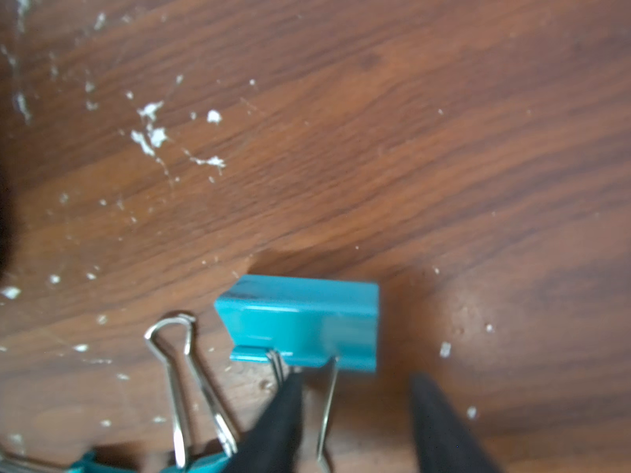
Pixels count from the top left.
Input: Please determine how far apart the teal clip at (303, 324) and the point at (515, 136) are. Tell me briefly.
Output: About 9.3 cm.
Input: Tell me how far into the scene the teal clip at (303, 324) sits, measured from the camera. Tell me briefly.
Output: The teal clip at (303, 324) sits about 8.7 cm away.
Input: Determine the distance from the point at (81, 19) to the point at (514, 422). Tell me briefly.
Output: That's roughly 21.6 cm.
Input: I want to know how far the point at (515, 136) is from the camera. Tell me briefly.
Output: The depth is 8.5 cm.
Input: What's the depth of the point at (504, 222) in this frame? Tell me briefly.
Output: Somewhere near 8.7 cm.
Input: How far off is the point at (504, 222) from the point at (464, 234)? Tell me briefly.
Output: About 1.4 cm apart.
